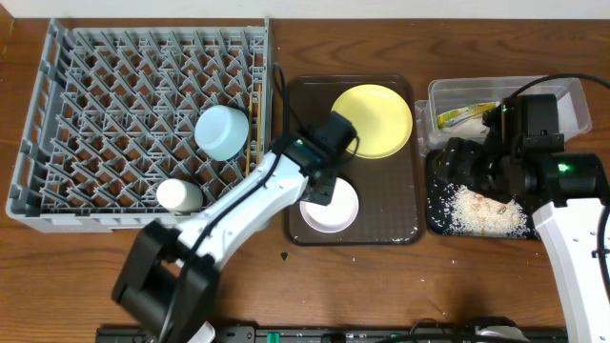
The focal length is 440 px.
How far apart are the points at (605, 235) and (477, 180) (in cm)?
20.7
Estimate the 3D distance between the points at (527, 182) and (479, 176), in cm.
14.5
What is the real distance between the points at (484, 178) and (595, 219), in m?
0.178
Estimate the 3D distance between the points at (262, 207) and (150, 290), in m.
0.149
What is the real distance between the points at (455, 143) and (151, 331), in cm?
48.4
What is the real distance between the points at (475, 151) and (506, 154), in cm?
5.6
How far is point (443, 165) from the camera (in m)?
0.660
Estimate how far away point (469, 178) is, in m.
0.639
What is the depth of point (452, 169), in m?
0.662
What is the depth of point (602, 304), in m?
0.411
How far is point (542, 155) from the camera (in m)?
0.479
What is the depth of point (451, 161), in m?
0.656
